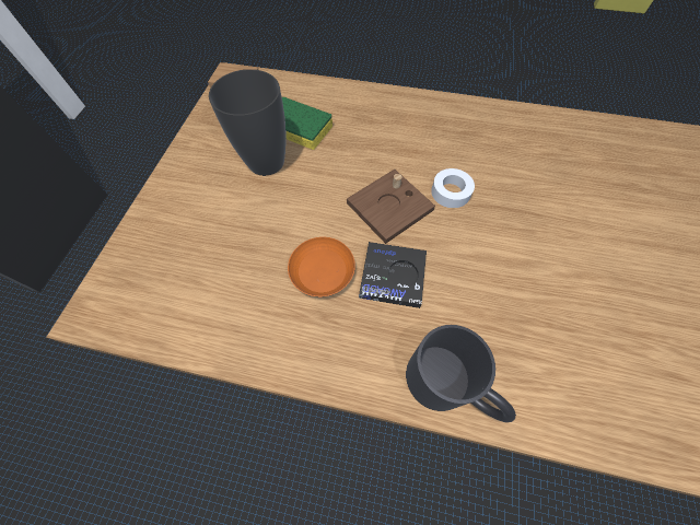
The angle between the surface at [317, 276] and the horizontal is 0°.
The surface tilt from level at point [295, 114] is 0°.
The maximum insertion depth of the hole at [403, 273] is 0.006m.
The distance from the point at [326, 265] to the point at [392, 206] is 0.127m.
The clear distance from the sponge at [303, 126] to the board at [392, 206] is 0.115m.
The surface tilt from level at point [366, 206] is 0°.
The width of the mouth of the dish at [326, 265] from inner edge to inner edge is 0.082m.
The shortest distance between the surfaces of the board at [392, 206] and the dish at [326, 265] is 0.049m.
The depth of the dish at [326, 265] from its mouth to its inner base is 0.014m.
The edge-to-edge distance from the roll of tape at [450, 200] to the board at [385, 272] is 0.087m.
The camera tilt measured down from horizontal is 62°.
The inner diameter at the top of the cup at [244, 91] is 0.084m.
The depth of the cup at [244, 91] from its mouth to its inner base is 0.117m.
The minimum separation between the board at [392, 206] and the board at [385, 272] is 0.009m.
